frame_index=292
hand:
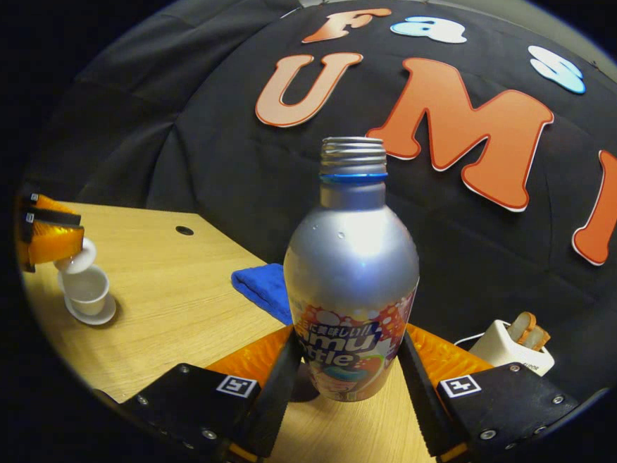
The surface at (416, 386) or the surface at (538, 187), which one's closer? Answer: That's the surface at (416, 386).
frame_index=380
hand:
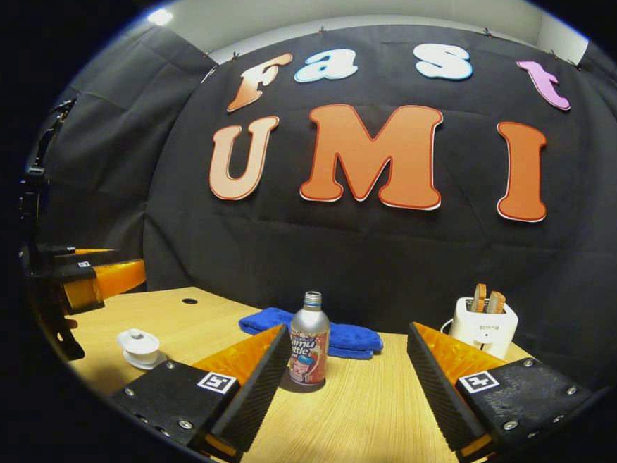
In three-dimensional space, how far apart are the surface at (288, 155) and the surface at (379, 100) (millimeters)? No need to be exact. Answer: About 324 millimetres, straight-line.
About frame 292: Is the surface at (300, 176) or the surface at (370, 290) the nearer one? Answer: It looks like the surface at (370, 290) is nearer.
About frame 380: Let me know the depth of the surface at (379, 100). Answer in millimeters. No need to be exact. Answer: About 521 millimetres.
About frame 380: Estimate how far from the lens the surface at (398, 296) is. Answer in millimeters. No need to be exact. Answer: 526 millimetres from the camera.
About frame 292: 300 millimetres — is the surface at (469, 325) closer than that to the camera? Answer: no
